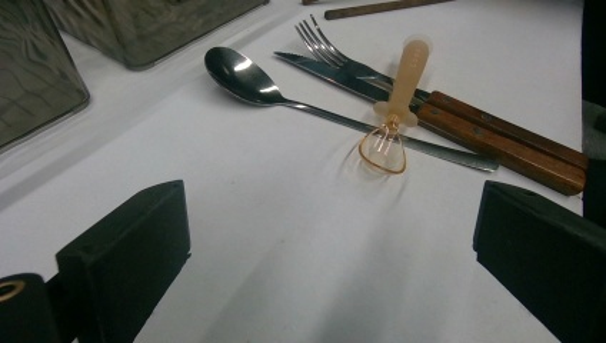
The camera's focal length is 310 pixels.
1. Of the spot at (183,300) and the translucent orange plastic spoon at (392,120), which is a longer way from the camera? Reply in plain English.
That would be the translucent orange plastic spoon at (392,120).
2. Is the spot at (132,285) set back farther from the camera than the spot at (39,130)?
No
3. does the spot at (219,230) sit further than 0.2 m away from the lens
No
